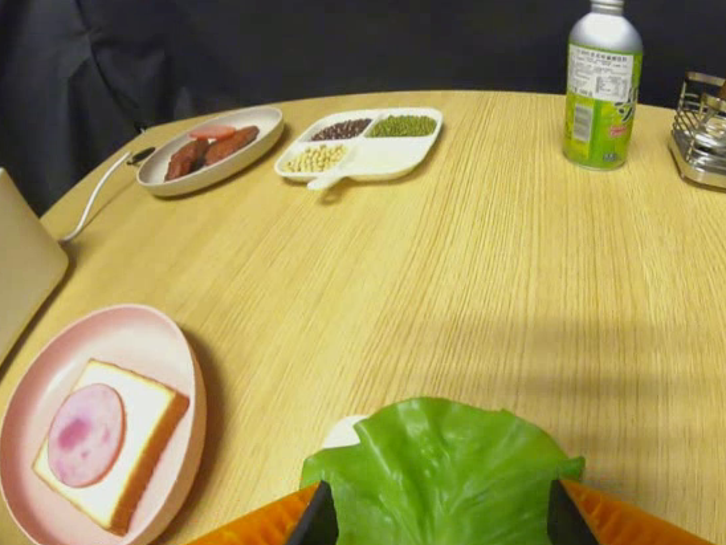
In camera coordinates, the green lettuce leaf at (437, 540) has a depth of 12.3 centimetres.
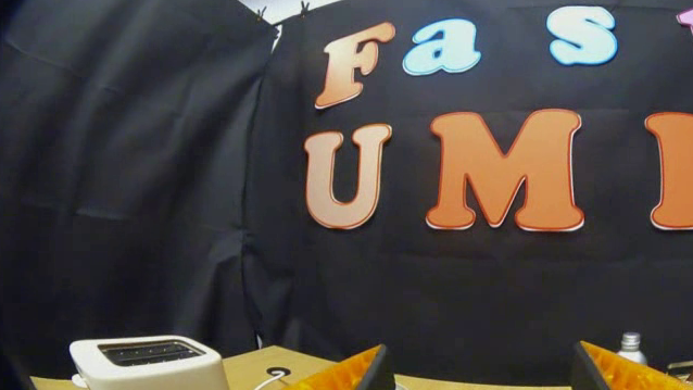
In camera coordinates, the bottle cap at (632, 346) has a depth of 31.1 centimetres.
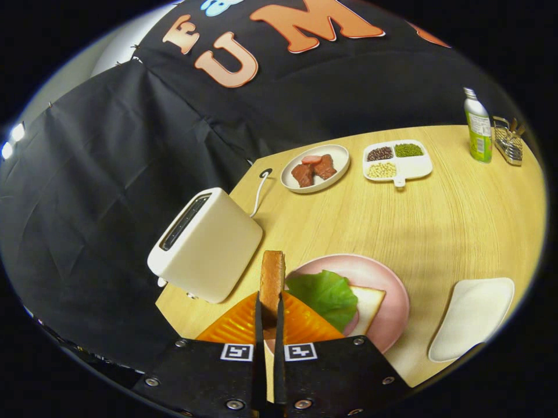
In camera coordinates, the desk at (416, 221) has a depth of 25.0 centimetres.
